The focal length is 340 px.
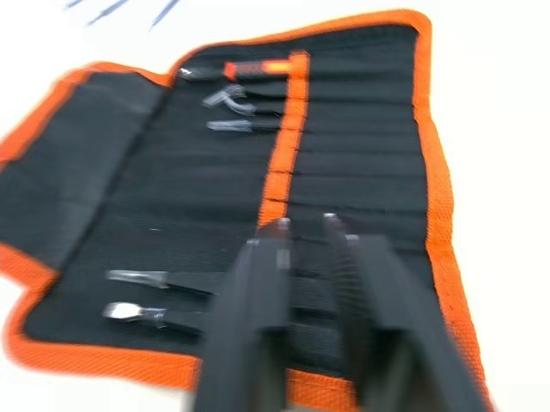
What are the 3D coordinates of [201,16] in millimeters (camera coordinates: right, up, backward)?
(-60, 153, -273)

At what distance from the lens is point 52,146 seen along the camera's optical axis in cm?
18.1

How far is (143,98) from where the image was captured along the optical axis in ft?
0.65

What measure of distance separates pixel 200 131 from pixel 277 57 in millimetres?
65

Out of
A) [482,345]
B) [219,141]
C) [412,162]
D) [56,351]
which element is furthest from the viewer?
[219,141]

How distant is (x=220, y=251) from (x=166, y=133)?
0.279 ft

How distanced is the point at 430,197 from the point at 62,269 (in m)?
0.15

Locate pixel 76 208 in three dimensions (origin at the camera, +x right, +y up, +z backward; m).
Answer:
(-0.089, -0.002, -0.150)

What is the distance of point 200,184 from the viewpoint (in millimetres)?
155

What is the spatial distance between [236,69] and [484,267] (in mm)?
159

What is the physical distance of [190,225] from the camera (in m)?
0.14

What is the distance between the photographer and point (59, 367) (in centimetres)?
11.3

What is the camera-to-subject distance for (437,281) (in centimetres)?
11.0

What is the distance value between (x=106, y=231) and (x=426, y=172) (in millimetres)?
137

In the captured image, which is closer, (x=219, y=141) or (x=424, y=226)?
(x=424, y=226)

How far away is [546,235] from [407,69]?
105mm

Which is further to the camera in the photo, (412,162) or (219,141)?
(219,141)

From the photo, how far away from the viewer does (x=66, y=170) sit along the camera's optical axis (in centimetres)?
16.9

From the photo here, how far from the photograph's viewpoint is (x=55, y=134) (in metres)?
0.19

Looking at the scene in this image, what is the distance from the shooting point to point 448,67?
0.18 meters

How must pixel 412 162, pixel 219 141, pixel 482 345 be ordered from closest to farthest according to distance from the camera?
pixel 482 345
pixel 412 162
pixel 219 141

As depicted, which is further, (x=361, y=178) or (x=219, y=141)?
(x=219, y=141)

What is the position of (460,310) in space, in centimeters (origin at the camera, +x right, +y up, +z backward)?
(5.7, -3.3, -10.3)
